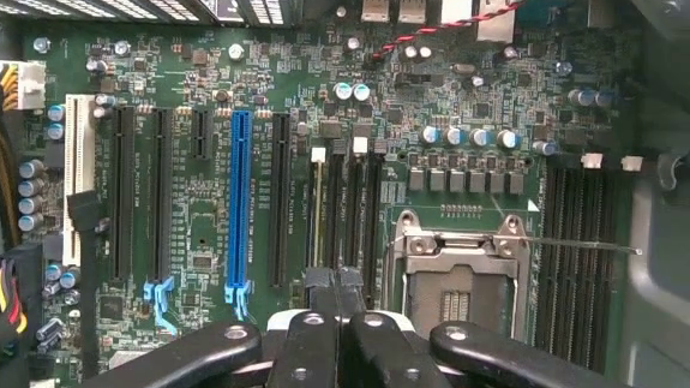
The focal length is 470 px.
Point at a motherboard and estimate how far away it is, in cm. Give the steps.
Pixel: (251, 156)
Opposite edges: (26, 202), (610, 183)
Size in pixels = √((610 - 26)² + (202 - 183)²) = 584 px
True size ≈ 30.3 cm
Depth = focal length · true size / size in pixels = 470 · 30.3 / 584 = 24.4 cm
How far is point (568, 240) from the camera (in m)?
0.245
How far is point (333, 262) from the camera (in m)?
0.247
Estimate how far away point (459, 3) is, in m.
0.216
